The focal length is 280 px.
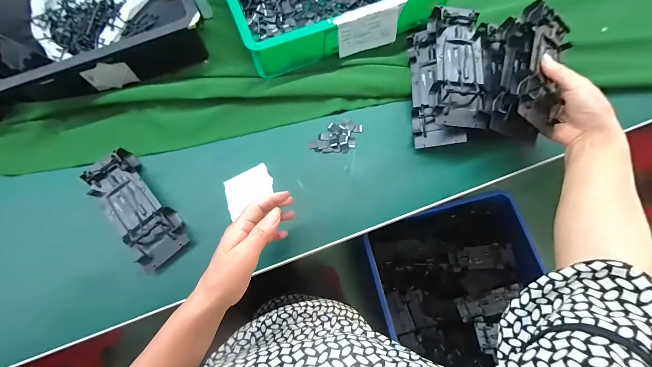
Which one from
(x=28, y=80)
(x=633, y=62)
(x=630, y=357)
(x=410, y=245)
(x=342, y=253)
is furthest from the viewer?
(x=342, y=253)

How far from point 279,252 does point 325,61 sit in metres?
0.32

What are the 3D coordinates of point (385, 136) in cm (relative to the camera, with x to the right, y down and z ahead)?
(9.7, -7.6, 44.7)

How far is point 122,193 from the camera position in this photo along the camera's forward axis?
41.6cm

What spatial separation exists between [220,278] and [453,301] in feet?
2.73

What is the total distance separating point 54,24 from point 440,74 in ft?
2.27

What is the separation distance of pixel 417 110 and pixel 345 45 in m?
0.16

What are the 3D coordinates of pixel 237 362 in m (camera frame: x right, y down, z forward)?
(-0.090, 0.183, 0.283)

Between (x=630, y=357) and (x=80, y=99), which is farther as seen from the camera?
(x=80, y=99)

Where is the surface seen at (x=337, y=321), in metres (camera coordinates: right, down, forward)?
(0.017, 0.190, 0.384)

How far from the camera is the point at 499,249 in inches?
34.63

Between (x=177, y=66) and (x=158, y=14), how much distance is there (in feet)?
0.47

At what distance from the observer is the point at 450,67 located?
1.329 ft

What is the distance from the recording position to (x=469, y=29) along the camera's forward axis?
421 mm

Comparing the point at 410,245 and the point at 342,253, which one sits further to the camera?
the point at 342,253

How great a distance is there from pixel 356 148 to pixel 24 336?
699 mm

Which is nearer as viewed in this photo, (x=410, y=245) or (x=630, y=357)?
(x=630, y=357)

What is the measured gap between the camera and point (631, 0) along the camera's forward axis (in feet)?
1.52

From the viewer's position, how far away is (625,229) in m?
0.29

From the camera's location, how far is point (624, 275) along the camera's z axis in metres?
0.25

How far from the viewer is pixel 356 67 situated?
46.7 centimetres

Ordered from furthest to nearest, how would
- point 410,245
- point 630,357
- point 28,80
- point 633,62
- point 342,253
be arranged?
point 342,253 > point 410,245 > point 633,62 > point 28,80 > point 630,357

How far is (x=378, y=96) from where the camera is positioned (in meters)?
0.47
